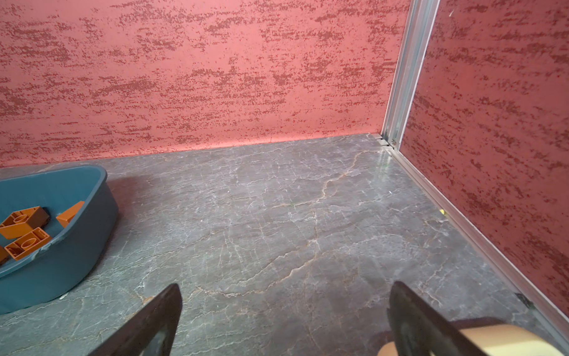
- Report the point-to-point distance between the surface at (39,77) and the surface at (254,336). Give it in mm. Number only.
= 550
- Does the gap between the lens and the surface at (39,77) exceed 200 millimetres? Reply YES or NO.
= YES
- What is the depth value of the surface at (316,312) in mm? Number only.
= 198
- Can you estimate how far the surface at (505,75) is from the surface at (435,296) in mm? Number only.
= 262
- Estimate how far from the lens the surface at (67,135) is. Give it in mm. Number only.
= 440
